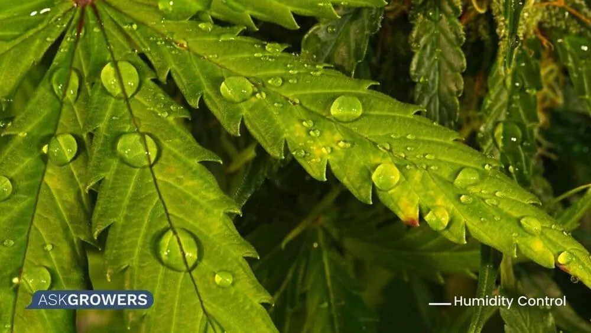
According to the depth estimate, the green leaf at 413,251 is 15.8 cm from the camera.
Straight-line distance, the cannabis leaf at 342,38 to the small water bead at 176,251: 4.9 cm.
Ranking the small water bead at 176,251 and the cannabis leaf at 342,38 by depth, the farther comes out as the cannabis leaf.
